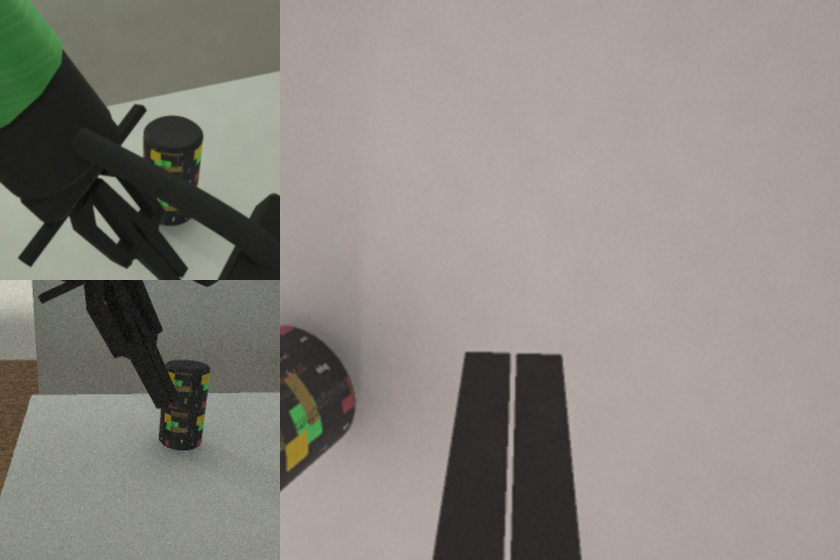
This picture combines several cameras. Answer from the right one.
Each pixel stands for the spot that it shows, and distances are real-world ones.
distance from the spot at pixel (770, 11) to the spot at pixel (331, 111) is roughly 0.172 m
In the depth comparison of the spot at pixel (770, 11) and the spot at pixel (618, 400), the closer one is the spot at pixel (770, 11).
The camera's distance to the spot at pixel (782, 506) comes out to 0.268 m.
A string stretched from the spot at pixel (663, 525) to the spot at pixel (744, 251) would measure 0.125 m.
The depth of the spot at pixel (331, 111) is 0.275 m.
Of the spot at pixel (744, 251) and the spot at pixel (663, 525), the lower depth value goes to the spot at pixel (744, 251).
Measured from the camera, the spot at pixel (672, 298) is 0.255 m away.
The Euclidean distance from the spot at pixel (618, 400) to the spot at pixel (672, 298) measures 0.051 m.
